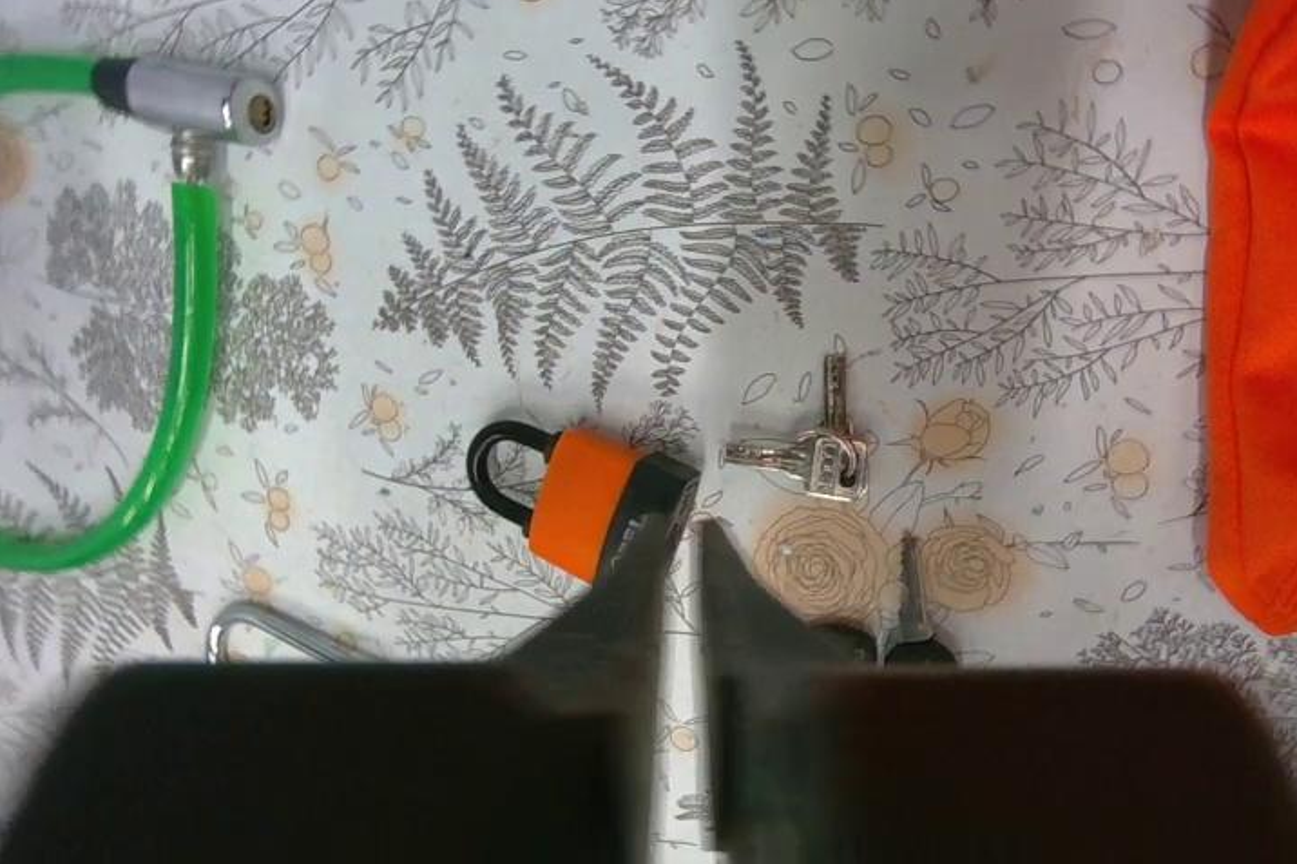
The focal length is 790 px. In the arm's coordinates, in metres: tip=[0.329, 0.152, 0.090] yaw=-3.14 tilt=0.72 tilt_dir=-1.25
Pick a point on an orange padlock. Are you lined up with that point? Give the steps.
Orange padlock: at (613, 484)
Where the gripper would land if lowered straight down: (766, 444)
Gap right in the picture ≈ -0.040 m
Gap up in the picture ≈ -0.009 m
Picture right, in the arm's axes = (cos(yaw), sin(yaw)) = (cos(-3.14), sin(-3.14)) = (-1.000, -0.002)
Picture up, in the arm's axes = (-sin(yaw), cos(yaw)) = (0.002, -1.000)
Move = gap right * picture right + gap up * picture up = -0.040 * (-1.000, -0.002) + (-0.009) * (0.002, -1.000) = (0.040, 0.009) m
New position = tip + move = (0.329, 0.152) + (0.040, 0.009) = (0.369, 0.161) m
Distance to move = sqrt(0.040^2 + 0.009^2) = 0.041 m
Lined up (within 0.02 m)? 0.041 >= 0.02, so no
